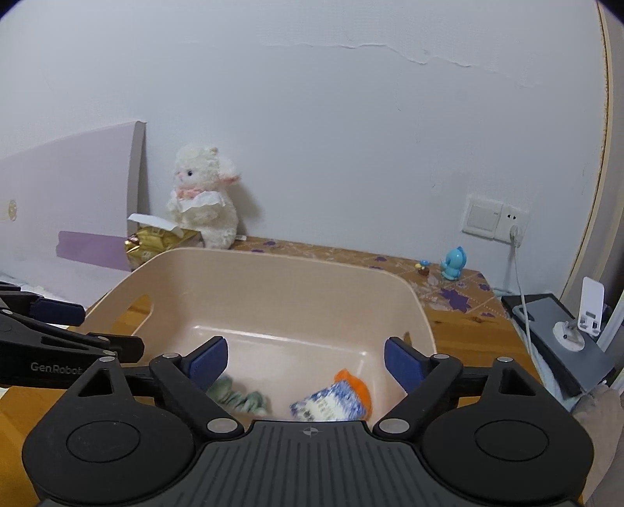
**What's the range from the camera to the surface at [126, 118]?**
Around 0.571 m.

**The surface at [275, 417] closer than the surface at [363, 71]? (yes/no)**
Yes.

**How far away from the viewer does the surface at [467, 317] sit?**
Around 0.454 m.

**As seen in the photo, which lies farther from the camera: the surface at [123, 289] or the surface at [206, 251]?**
The surface at [206, 251].

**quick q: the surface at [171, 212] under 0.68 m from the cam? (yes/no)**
Yes.

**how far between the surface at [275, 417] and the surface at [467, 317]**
Around 0.365 m.

